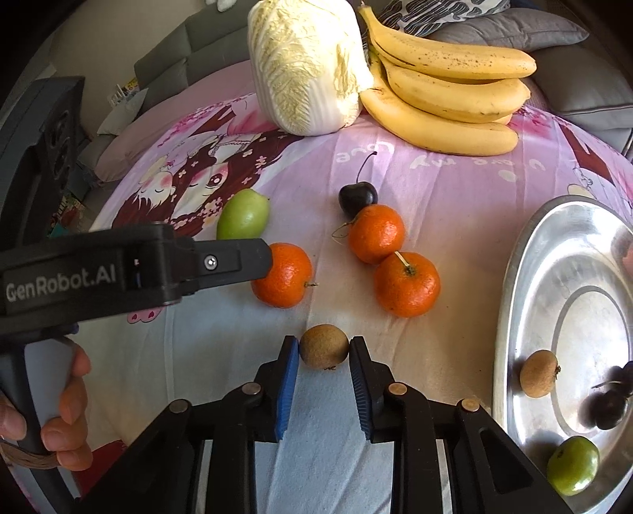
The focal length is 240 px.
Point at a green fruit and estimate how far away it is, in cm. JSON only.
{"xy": [245, 213], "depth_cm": 17.1}
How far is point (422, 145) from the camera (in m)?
0.184
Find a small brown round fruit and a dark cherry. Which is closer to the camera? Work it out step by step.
Small brown round fruit: pixel (324, 346), depth ≈ 11.5 cm
Dark cherry: pixel (355, 197), depth ≈ 15.7 cm
Depths: 11.5 < 15.7
Answer: small brown round fruit
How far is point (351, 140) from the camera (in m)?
0.209
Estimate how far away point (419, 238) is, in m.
0.151
